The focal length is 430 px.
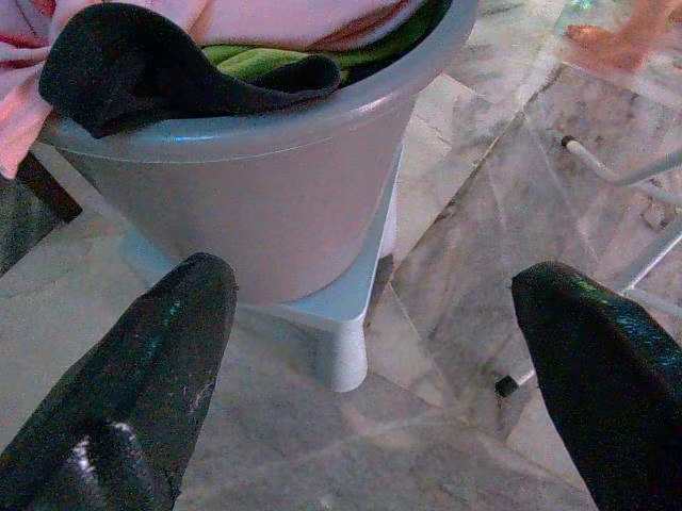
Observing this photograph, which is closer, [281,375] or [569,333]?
[569,333]

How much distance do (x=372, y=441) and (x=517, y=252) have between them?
1.411 feet

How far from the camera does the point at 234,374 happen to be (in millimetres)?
672

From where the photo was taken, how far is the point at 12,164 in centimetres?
16.1

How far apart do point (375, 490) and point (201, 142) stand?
601 millimetres

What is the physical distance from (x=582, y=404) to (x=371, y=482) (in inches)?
24.49

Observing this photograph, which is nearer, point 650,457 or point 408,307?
point 650,457

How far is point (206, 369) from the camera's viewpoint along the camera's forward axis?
0.08m

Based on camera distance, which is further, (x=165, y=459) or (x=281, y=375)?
(x=281, y=375)

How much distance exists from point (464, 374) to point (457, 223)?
0.29 metres

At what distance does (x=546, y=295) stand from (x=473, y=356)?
664 mm

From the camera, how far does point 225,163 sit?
0.20m

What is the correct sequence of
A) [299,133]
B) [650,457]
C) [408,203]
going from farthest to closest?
[408,203], [299,133], [650,457]

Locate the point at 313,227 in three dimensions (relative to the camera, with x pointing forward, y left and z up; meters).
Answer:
(0.301, 0.021, 0.018)

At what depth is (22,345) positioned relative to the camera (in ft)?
2.25

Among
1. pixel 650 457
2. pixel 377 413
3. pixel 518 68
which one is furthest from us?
pixel 518 68

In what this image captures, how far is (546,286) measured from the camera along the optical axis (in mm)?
89

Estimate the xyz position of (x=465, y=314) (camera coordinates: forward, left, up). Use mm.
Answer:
(740, -211, -108)

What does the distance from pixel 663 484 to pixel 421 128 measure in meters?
0.92

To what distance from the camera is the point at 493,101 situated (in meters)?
0.96

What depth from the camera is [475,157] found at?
892 millimetres

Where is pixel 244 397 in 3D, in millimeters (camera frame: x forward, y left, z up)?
(658, 154, -225)

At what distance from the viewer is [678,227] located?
57.0 cm
